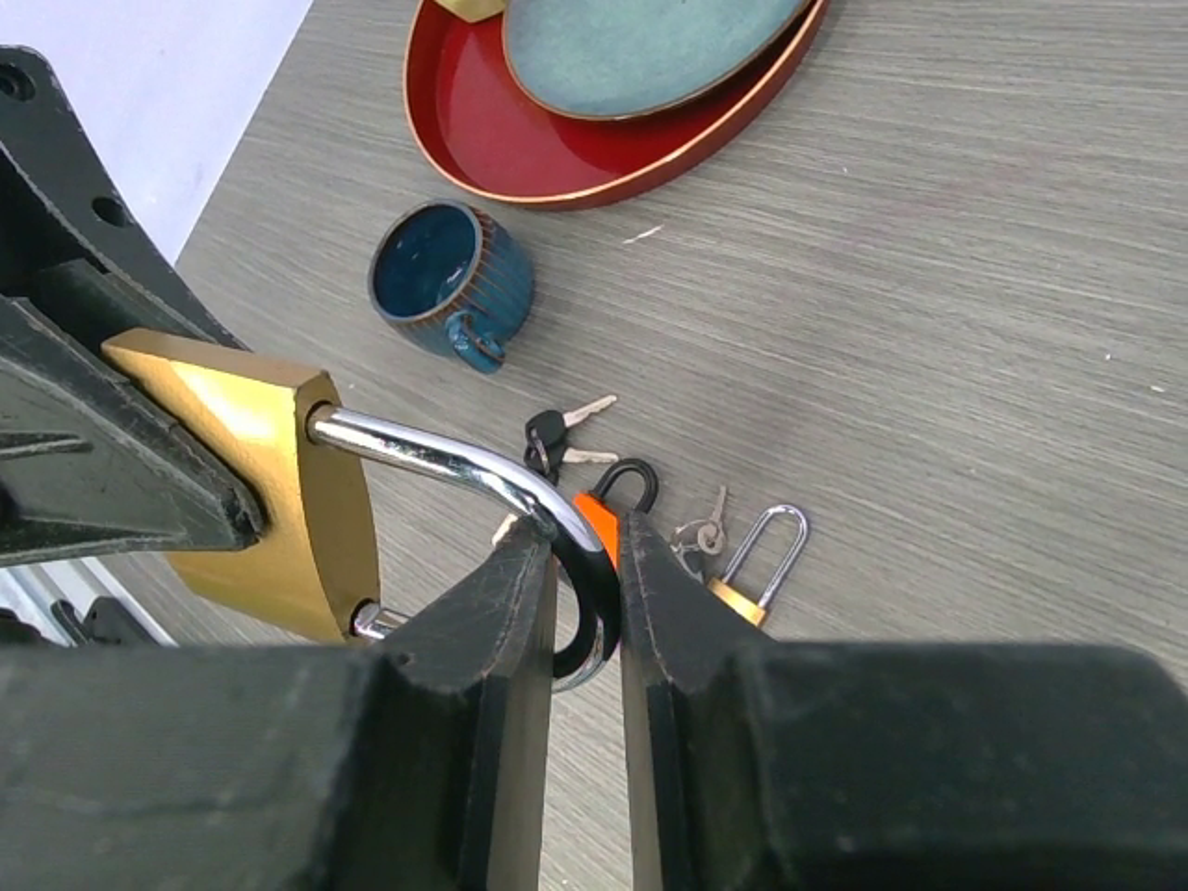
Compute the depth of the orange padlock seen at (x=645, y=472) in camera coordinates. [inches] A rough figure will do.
around 14 inches
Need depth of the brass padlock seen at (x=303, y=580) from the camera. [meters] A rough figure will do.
around 0.14 meters
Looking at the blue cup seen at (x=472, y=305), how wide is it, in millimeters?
around 93 millimeters
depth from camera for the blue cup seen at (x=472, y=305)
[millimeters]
around 392 millimeters
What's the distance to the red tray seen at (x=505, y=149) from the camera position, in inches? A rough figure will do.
around 19 inches
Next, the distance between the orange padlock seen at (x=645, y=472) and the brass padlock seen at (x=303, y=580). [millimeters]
around 238 millimeters
